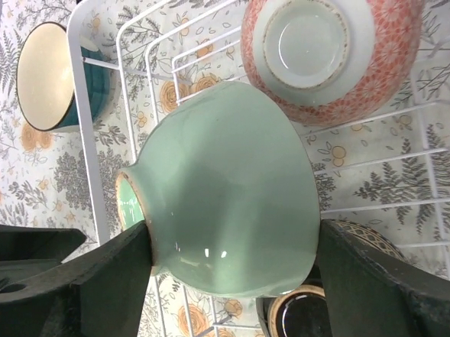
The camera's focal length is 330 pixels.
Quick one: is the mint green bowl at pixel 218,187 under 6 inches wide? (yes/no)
yes
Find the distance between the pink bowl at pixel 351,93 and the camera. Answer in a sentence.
It's 7.5 inches away.
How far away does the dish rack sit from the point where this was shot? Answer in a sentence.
It's roughly 9.4 inches from the lens.
